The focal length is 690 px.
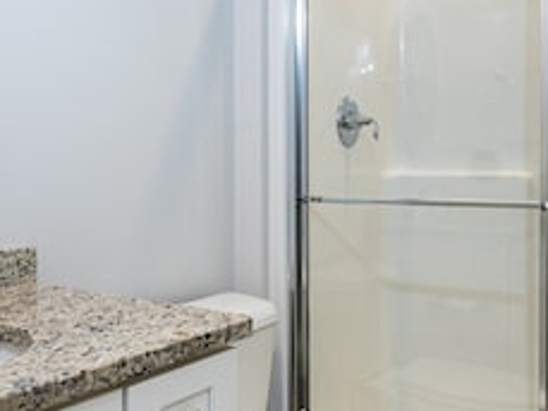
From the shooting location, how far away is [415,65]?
2312 mm

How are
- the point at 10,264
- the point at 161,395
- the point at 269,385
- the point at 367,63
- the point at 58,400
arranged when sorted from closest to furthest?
the point at 58,400 → the point at 161,395 → the point at 10,264 → the point at 269,385 → the point at 367,63

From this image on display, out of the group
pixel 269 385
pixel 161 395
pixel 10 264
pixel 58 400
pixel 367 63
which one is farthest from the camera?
pixel 367 63

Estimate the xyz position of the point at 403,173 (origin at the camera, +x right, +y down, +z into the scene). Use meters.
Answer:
(0.40, -0.11, 2.31)

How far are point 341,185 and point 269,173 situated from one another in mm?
252

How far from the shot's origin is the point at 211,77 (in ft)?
6.08

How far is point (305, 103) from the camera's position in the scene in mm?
1958

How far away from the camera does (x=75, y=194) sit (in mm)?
1451

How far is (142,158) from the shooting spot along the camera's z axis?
163cm

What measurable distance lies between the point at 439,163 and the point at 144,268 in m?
1.11

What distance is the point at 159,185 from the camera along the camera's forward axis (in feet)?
5.51

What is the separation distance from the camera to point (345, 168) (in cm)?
210

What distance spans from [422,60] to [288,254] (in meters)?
0.84

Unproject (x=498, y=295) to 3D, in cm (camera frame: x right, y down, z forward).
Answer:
(69, 28, 232)

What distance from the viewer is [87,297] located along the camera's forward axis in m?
1.19

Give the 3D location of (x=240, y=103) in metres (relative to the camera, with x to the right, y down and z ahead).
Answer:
(-0.10, -0.29, 1.94)

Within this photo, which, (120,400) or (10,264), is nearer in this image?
(120,400)

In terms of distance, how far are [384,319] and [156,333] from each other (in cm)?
152

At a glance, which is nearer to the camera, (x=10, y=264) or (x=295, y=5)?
(x=10, y=264)

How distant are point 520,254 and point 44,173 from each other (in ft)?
5.05

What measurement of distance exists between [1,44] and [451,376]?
1.75 m

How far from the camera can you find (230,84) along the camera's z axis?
193cm

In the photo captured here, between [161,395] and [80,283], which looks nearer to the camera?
[161,395]
